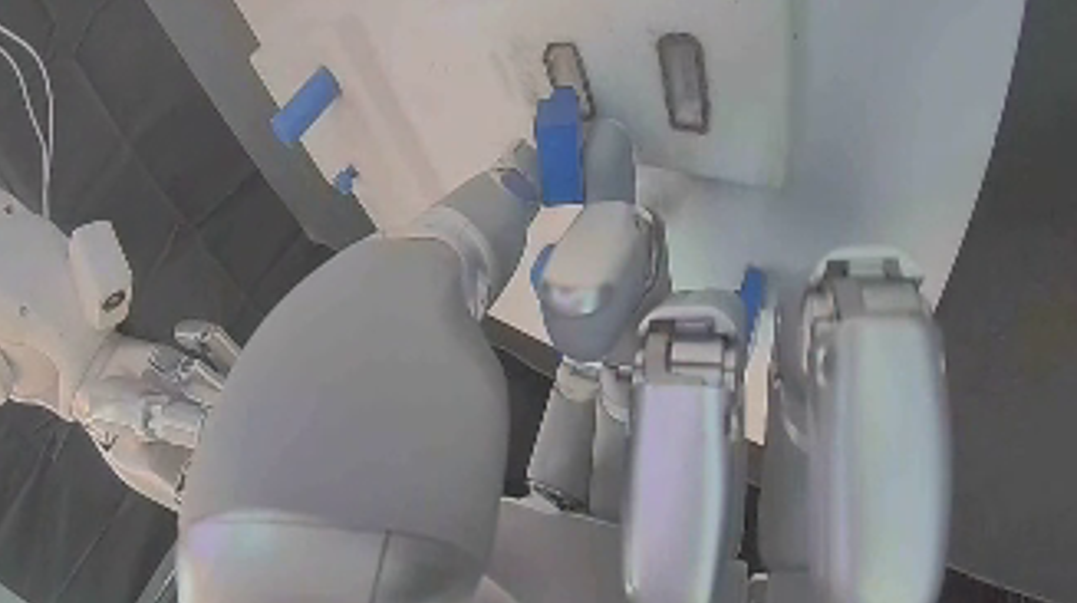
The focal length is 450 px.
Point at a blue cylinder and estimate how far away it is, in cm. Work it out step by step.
Location: (321, 90)
Opposite edges: (277, 135), (335, 77)
Apparent span = √((335 - 277)² + (135 - 77)²) = 82 px
Real span ≈ 3.8 cm
Depth = focal length × real span / apparent span = 450 × 3.8 / 82 = 20.9 cm
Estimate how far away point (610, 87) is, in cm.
12.3
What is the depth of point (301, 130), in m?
0.21
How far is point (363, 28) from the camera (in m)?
0.19
